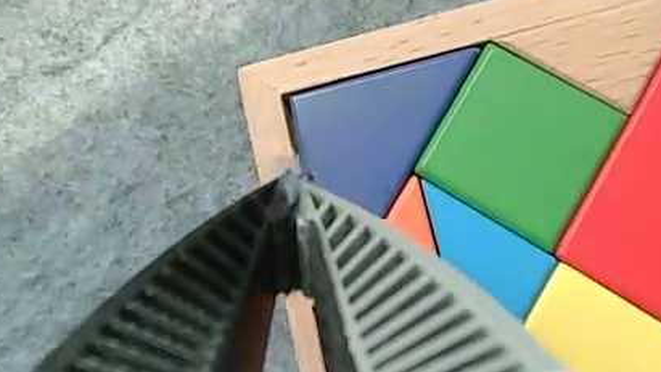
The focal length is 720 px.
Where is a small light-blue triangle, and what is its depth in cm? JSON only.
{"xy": [491, 253], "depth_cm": 16.1}
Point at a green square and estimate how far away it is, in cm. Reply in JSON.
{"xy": [523, 144], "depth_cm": 16.3}
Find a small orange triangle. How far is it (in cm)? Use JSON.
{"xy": [414, 216], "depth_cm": 16.5}
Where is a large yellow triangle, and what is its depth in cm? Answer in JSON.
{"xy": [660, 371], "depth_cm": 15.1}
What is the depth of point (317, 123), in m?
0.17
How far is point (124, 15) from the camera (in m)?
0.20
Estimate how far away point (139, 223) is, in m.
0.19
